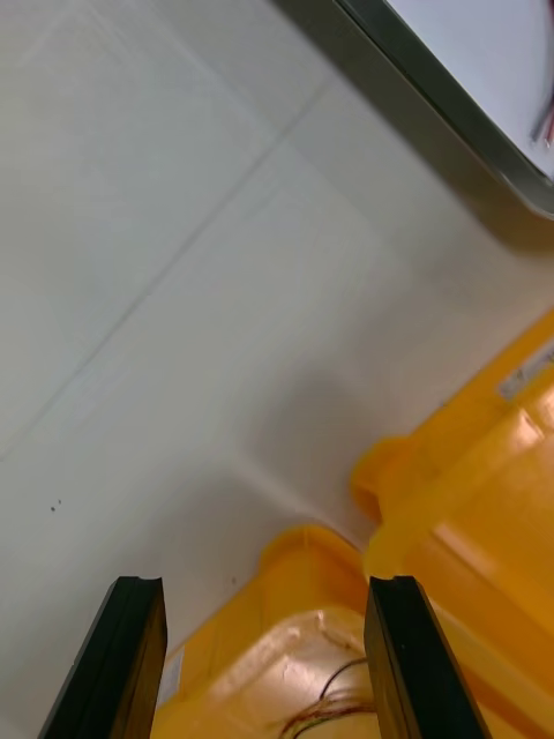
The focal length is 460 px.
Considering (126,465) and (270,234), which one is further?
(126,465)

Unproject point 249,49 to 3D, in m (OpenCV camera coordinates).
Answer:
(-0.007, -0.132, 0.186)

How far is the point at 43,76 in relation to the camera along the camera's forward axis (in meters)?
0.186

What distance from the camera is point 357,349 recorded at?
0.221 m

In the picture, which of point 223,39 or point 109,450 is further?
point 109,450

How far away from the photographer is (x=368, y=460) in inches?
9.31

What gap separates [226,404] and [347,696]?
0.215m

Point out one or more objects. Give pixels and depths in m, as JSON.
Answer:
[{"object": "yellow bin", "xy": [302, 566], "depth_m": 0.226}]

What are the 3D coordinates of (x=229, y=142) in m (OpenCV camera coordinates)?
(-0.016, -0.097, 0.195)

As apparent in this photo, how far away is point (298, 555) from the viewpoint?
23.5 cm

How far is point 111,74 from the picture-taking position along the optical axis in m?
0.186

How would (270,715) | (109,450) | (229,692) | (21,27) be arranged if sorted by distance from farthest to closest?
(270,715), (109,450), (229,692), (21,27)

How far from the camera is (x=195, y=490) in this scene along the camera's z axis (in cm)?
24.4

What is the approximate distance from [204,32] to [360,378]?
0.164 m

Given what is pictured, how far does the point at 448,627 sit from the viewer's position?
193mm

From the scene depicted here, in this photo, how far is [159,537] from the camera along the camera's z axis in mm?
253

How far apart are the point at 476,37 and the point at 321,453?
194 millimetres

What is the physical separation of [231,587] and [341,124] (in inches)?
9.73
